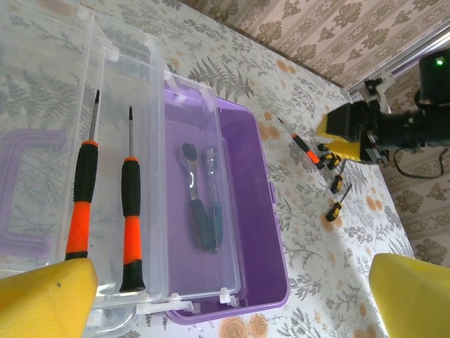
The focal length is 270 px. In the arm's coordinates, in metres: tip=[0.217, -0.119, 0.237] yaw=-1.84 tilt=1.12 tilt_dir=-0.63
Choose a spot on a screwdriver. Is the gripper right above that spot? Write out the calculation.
Screwdriver: pixel (88, 153)
Going straight down, the gripper lands at: (132, 299)
Error right in the picture ~ -0.046 m
Error up in the picture ~ 0.089 m
Picture right, in the arm's axes = (cos(yaw), sin(yaw)) = (cos(-1.84), sin(-1.84)) = (-0.266, -0.964)
Picture up, in the arm's axes = (-sin(yaw), cos(yaw)) = (0.964, -0.266)
Move = error right * picture right + error up * picture up = -0.046 * (-0.266, -0.964) + 0.089 * (0.964, -0.266) = (0.098, 0.021) m
Goal = tip + move = (0.217, -0.119) + (0.098, 0.021) = (0.315, -0.098) m
Distance to move = sqrt(0.098**2 + 0.021**2) = 0.100 m
Lined up (within 0.02 m)? 0.100 >= 0.02, so no
